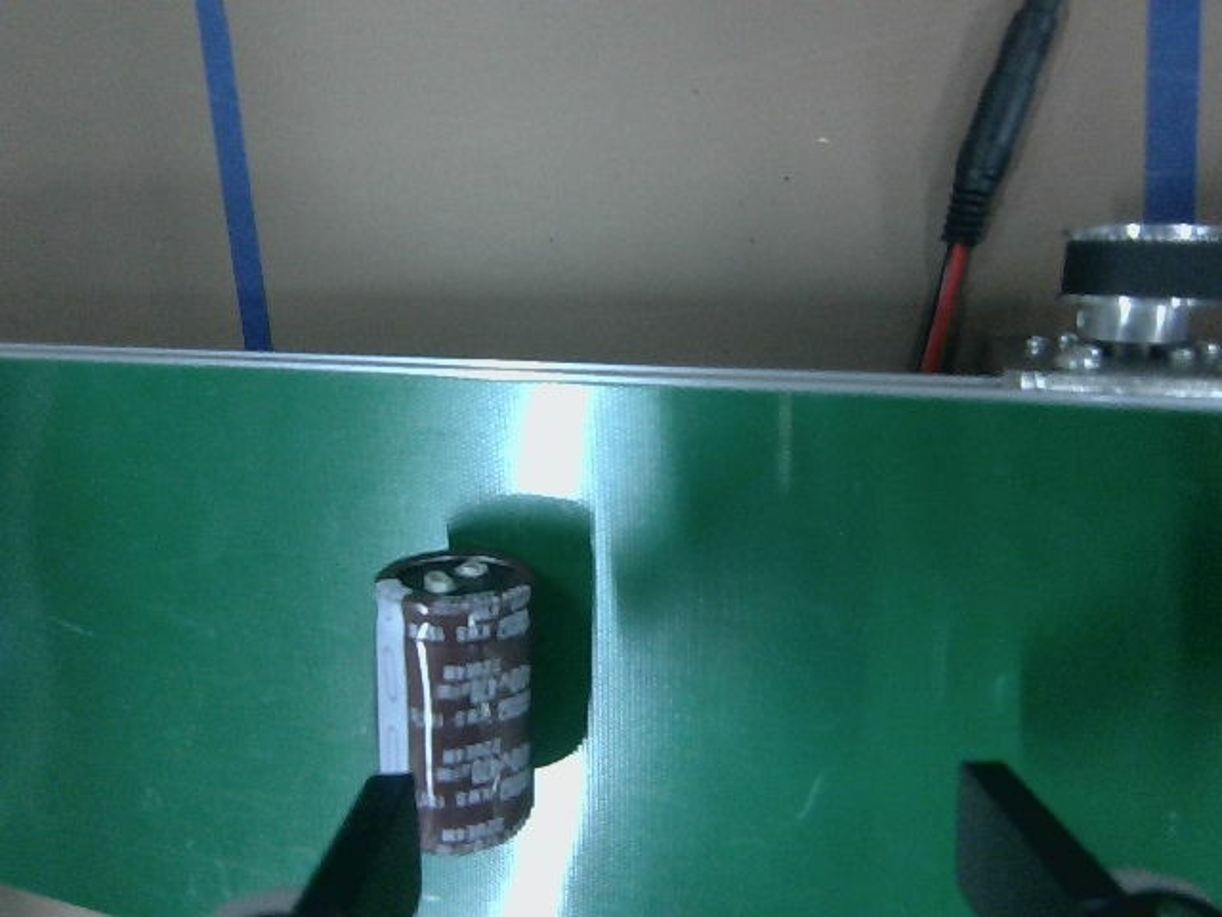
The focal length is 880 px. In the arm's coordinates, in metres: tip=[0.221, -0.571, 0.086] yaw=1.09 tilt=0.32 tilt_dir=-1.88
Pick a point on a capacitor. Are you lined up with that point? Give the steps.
Capacitor: pixel (451, 610)
Going straight down, the gripper lands at: (703, 742)
Error right in the picture: about -0.041 m
Error up in the picture: about 0.031 m
Picture right, in the arm's axes = (cos(yaw), sin(yaw)) = (cos(1.09), sin(1.09)) = (0.462, 0.887)
Picture up, in the arm's axes = (-sin(yaw), cos(yaw)) = (-0.887, 0.462)
Move = error right * picture right + error up * picture up = -0.041 * (0.462, 0.887) + 0.031 * (-0.887, 0.462) = (-0.046, -0.022) m
New position = tip + move = (0.221, -0.571) + (-0.046, -0.022) = (0.175, -0.593) m
Distance to move = sqrt((-0.046)^2 + (-0.022)^2) = 0.051 m
Lined up (within 0.02 m)? 0.051 >= 0.02, so no
